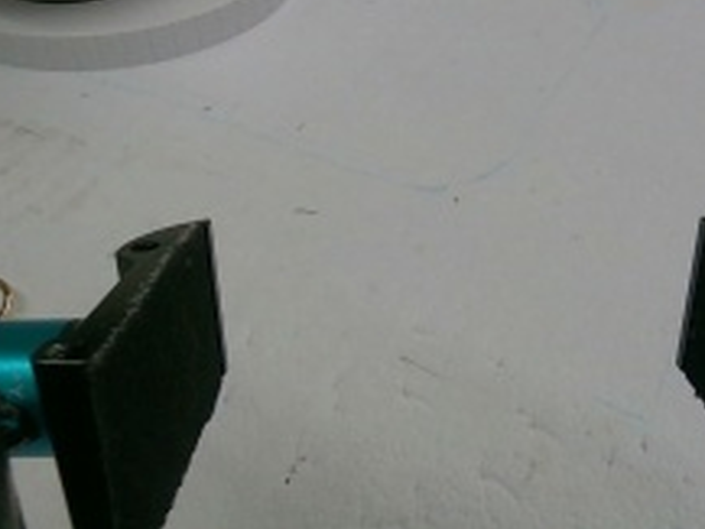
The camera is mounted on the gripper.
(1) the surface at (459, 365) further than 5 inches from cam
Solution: Yes.
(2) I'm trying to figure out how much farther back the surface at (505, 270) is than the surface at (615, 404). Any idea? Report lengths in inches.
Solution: It's 1.3 inches farther away.
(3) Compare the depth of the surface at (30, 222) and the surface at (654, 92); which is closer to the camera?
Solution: Looks like the surface at (30, 222).
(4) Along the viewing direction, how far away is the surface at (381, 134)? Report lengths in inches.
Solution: That's 10.3 inches.
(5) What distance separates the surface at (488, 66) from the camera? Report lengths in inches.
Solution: Roughly 11.5 inches.
